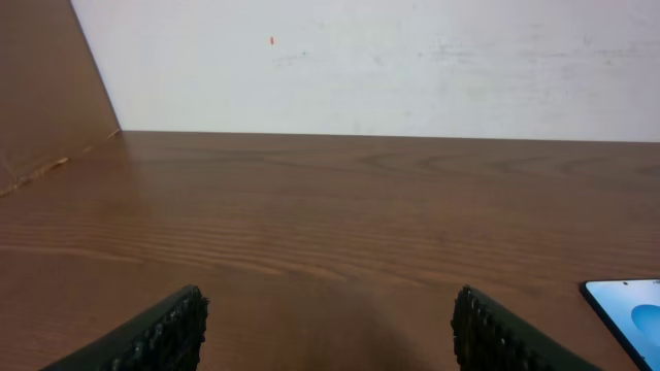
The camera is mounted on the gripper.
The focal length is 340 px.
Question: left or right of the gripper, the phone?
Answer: right

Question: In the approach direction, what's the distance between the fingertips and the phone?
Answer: 0.139 m

